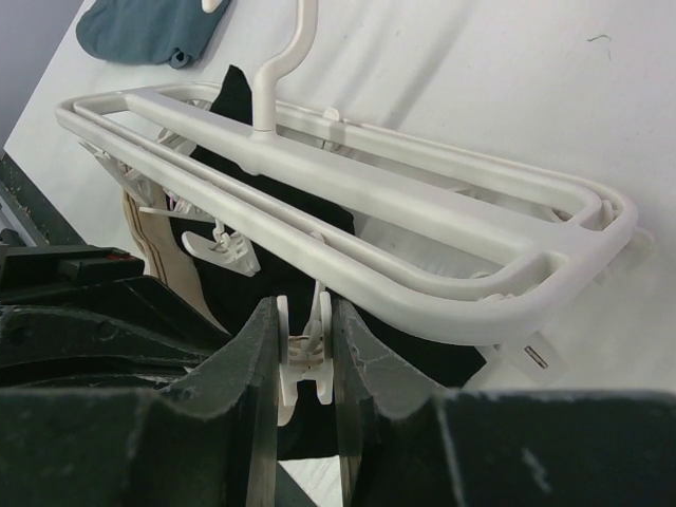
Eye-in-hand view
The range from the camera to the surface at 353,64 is 334mm.
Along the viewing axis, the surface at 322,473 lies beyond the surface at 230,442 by 220mm.
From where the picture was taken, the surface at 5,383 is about 158mm away.
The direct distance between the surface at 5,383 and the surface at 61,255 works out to 60mm.
